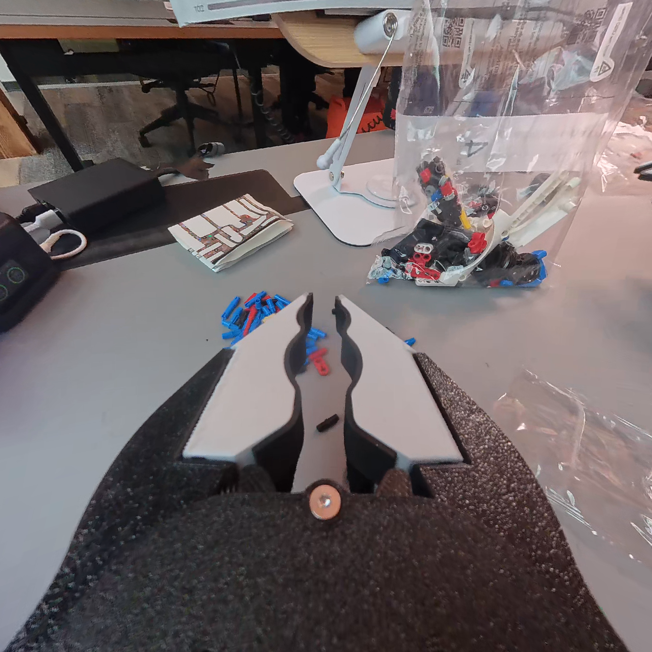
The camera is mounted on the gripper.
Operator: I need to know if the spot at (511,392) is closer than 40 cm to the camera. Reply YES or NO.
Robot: YES
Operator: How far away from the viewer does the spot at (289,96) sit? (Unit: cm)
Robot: Looks like 184.5 cm.
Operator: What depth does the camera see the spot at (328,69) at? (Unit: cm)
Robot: Depth: 216.5 cm.
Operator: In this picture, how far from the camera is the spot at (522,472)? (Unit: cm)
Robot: About 6.1 cm.
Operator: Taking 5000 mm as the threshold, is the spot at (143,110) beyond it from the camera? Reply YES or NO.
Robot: NO
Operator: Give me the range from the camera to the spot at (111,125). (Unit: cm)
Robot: 202.8 cm, roughly.
